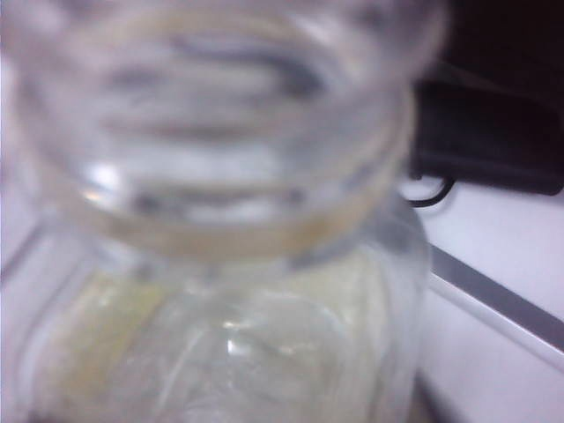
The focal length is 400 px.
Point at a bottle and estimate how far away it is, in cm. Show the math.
Location: (228, 212)
Endpoints: (7, 211), (411, 211)
Apparent span = 411 - 7 = 404 px
True span ≈ 21.9 cm
Depth = focal length * true span / apparent span = 400 * 21.9 / 404 = 21.7 cm
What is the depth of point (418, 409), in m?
0.17
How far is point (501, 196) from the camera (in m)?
0.25
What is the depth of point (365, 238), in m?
0.22
